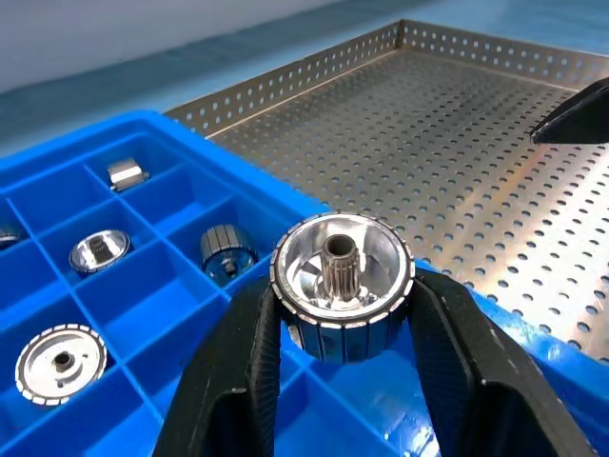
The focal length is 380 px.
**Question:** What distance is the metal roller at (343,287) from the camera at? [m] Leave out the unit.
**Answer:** 0.088

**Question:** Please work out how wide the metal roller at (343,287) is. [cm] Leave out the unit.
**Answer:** 3.2

